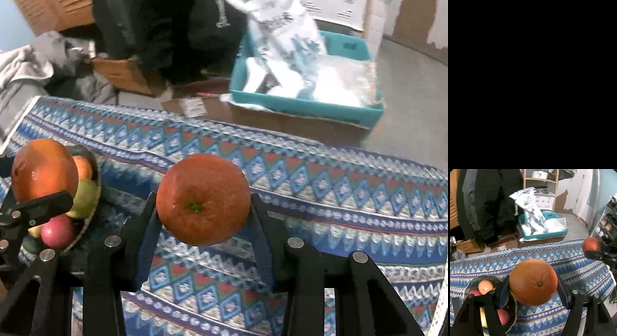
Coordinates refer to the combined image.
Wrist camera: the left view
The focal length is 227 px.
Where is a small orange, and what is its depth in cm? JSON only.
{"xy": [202, 199], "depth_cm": 9.0}
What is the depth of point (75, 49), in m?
0.83
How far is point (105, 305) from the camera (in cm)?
4.5
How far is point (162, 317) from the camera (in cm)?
24.1
